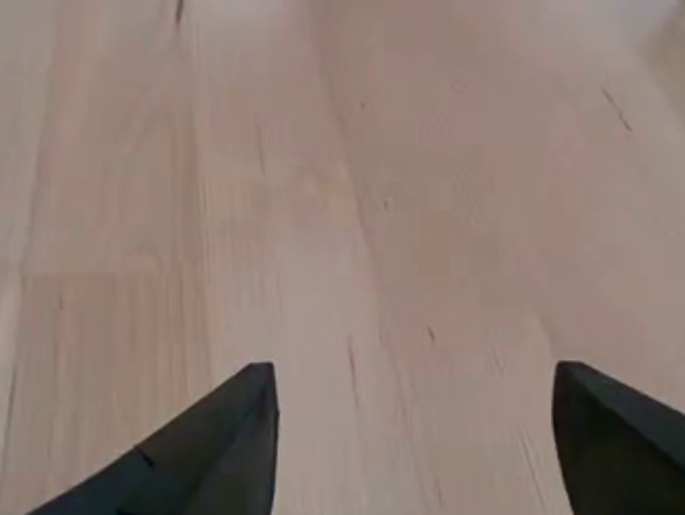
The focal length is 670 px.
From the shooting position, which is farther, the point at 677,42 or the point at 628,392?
the point at 677,42

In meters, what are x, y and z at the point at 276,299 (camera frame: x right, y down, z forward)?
(-0.018, 0.012, 0.184)

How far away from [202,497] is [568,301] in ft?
0.52

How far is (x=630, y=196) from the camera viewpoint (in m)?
0.23

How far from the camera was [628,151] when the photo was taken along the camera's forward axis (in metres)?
0.25

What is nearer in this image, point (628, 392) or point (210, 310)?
point (628, 392)

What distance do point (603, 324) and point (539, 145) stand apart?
2.97 inches

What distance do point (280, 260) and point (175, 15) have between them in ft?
0.39

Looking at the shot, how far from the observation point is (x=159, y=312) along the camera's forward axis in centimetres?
17.5

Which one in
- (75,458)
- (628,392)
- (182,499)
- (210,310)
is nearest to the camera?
(182,499)

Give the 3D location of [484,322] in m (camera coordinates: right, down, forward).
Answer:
(0.040, 0.018, 0.189)

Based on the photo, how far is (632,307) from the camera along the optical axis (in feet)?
0.66

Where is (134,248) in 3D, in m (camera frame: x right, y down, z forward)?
(-0.057, -0.002, 0.187)

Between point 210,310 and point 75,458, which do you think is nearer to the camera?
point 75,458

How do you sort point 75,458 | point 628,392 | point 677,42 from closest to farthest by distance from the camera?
1. point 628,392
2. point 75,458
3. point 677,42

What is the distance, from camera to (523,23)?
0.29m

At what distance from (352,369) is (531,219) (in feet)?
0.28

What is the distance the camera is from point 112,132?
0.21 meters

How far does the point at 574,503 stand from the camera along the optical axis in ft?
0.32

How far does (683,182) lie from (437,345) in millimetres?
125

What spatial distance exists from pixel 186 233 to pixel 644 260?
143 millimetres

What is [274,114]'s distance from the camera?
0.23 meters

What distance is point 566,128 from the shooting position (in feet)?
0.82
